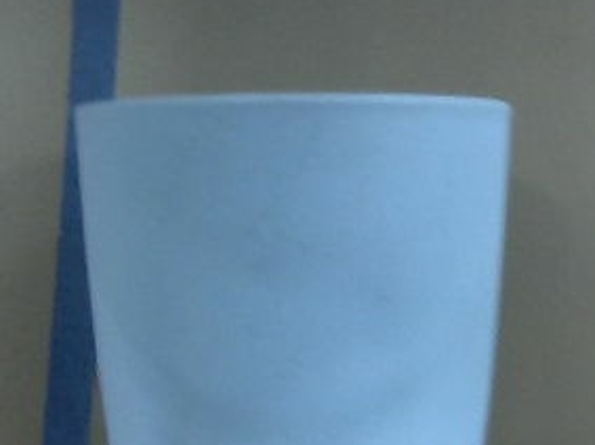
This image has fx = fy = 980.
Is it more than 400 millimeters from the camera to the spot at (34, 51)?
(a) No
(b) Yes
a
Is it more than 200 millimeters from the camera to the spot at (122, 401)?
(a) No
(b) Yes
a
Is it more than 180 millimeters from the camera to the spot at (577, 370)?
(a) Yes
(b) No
a
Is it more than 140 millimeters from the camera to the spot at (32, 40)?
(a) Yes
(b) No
a
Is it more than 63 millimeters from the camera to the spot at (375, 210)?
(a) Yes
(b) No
a
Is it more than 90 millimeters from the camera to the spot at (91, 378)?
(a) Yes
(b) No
a
